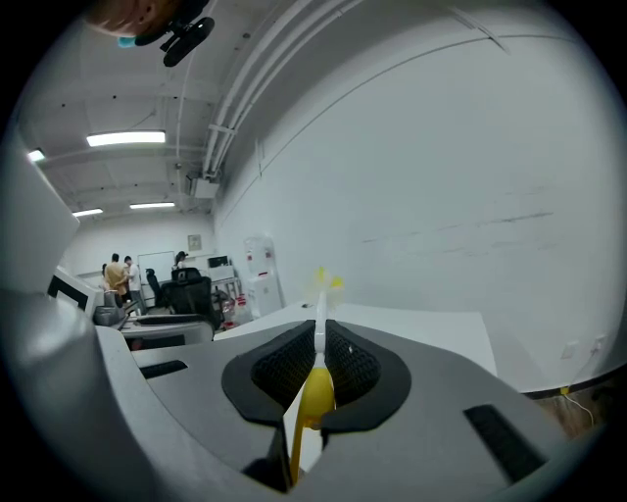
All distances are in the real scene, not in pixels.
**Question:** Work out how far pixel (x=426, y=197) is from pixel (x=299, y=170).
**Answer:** 1.03 meters.

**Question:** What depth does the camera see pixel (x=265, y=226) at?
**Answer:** 1.72 meters.

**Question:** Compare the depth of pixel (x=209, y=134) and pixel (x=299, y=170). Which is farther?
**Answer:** Pixel (x=209, y=134).

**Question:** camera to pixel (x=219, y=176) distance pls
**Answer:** 2.65 meters.

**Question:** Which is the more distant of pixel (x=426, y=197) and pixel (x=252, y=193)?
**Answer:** Pixel (x=252, y=193).

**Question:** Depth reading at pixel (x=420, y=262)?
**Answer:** 0.66 meters.

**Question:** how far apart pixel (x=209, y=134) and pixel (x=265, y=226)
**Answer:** 2.04 meters.

